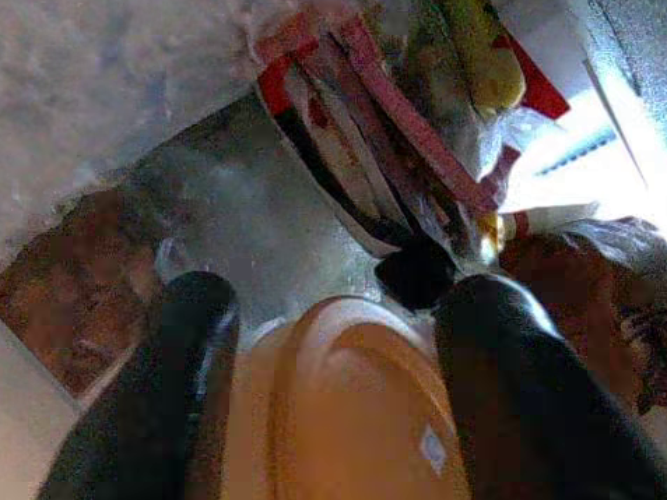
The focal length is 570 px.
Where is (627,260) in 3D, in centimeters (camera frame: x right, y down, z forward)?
(16.6, 0.6, 33.2)

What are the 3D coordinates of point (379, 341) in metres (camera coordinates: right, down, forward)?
(0.017, 0.034, 0.209)

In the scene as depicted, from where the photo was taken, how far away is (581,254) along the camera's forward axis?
334mm

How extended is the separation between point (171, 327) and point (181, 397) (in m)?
0.015

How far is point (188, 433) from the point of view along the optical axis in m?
0.062

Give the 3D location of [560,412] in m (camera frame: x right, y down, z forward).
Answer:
(0.026, 0.019, 0.065)

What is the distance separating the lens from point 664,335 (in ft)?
1.091

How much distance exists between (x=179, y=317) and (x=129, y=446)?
2.5cm

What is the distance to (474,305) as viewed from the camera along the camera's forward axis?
9.1 centimetres

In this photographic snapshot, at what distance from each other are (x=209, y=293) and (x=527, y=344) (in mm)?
48

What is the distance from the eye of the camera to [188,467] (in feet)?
0.194

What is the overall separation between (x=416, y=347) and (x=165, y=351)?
0.526 ft

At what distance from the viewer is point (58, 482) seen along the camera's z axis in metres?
0.056

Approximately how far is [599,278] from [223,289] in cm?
28.8

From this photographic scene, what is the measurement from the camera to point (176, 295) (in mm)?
88

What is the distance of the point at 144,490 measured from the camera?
55 mm

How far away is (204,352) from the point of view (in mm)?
74
